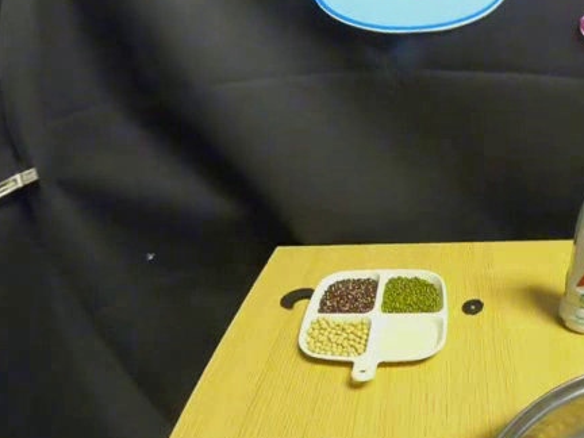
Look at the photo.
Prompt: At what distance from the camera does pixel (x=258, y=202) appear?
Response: Approximately 71.5 centimetres.

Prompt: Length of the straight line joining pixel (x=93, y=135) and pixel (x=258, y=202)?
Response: Approximately 35.1 centimetres.

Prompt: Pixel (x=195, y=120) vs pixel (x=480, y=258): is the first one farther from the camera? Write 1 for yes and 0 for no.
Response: 1

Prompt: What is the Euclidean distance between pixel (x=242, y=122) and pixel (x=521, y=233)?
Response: Approximately 50.3 centimetres.

